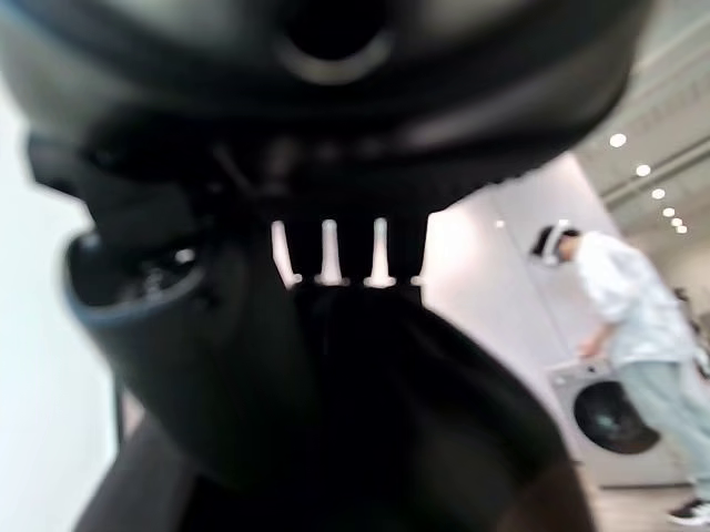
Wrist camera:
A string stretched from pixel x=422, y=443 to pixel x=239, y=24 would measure 79mm.
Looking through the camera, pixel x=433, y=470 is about 69mm away.
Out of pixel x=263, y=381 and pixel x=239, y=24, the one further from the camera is pixel x=263, y=381.
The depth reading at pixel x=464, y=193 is 62mm.
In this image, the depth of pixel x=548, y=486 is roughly 68mm.
